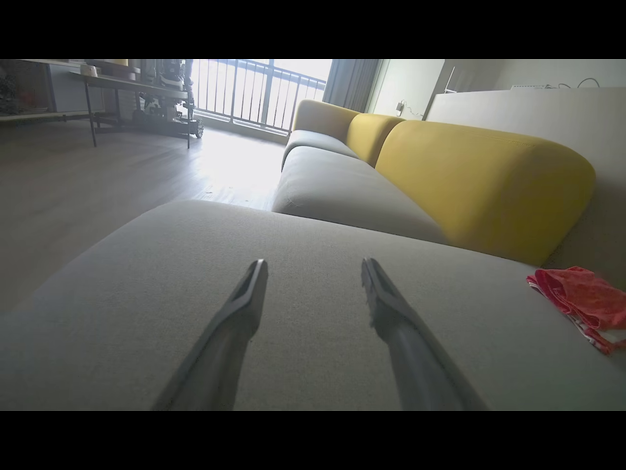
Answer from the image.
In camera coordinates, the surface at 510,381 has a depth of 0.8 ft.
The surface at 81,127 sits 6.3 ft from the camera.
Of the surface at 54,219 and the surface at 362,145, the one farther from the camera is the surface at 362,145.
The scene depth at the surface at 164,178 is 4.6 ft.
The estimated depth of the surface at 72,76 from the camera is 4.9 ft.
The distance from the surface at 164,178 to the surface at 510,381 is 5.4 ft.
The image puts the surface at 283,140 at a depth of 10.0 ft.
